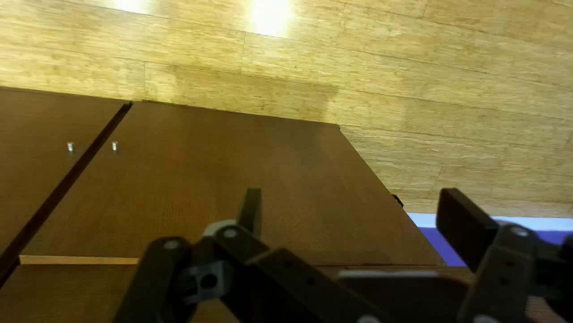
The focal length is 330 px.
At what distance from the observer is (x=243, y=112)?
114.1 cm

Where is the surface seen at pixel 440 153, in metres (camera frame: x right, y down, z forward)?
(0.636, -0.039, 1.371)

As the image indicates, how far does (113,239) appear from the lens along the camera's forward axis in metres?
0.50

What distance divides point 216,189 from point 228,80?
1.706 ft

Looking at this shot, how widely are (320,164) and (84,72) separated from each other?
30.22 inches

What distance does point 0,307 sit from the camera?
38.8cm

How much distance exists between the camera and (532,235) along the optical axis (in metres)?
0.11

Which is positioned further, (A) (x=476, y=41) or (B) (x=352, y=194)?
(A) (x=476, y=41)

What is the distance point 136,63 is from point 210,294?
105.8 centimetres

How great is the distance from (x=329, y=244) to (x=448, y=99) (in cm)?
94.0

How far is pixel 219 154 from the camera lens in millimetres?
827

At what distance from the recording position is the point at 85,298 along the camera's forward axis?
16.49 inches

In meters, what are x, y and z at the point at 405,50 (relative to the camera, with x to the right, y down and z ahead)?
(0.407, -0.389, 1.139)

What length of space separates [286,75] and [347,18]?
26.4 centimetres

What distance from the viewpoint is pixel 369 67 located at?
3.757 ft

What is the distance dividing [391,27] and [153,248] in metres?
1.16

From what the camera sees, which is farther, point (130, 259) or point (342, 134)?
point (342, 134)

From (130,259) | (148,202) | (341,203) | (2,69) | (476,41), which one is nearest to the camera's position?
(130,259)

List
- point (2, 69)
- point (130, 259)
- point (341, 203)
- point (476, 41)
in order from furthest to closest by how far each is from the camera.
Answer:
point (476, 41) → point (2, 69) → point (341, 203) → point (130, 259)

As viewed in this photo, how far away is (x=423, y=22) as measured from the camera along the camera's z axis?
1.10 meters

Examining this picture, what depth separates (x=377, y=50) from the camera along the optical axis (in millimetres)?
1123

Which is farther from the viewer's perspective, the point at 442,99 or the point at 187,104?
the point at 442,99

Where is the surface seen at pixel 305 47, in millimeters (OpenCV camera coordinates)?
(55, -377, 1076)
